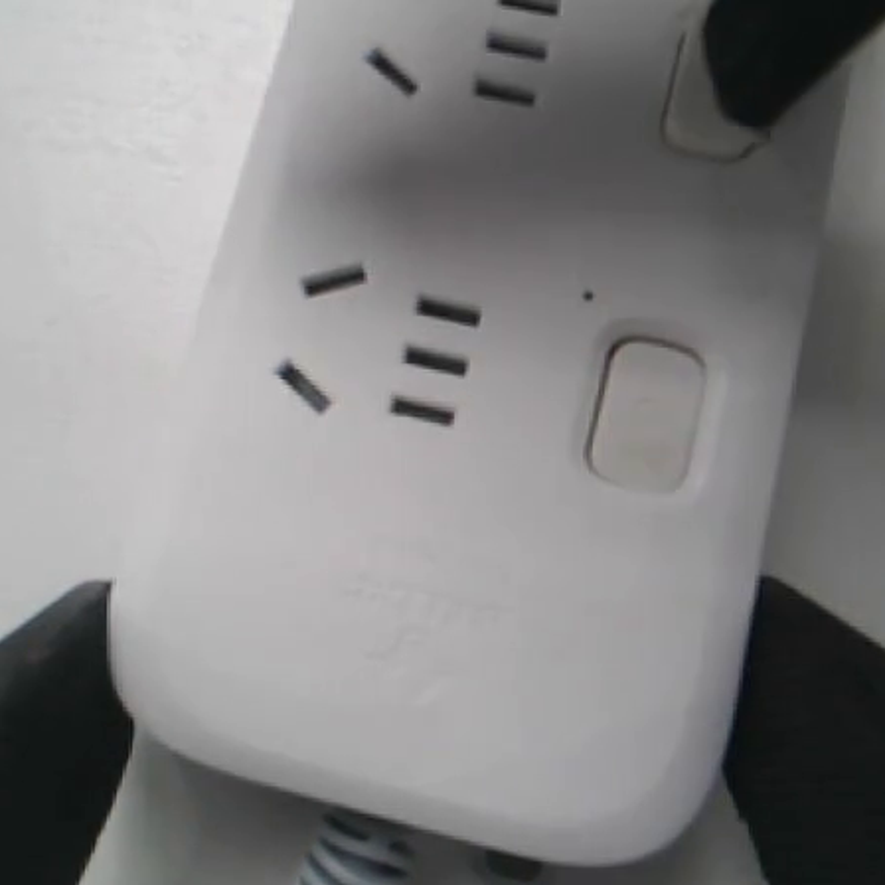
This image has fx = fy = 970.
sideways and up-down TCP shift to the power strip at 437,577:
Right: 0.00 metres / up: 0.02 metres
estimated depth of the power strip at 437,577:
0.11 metres
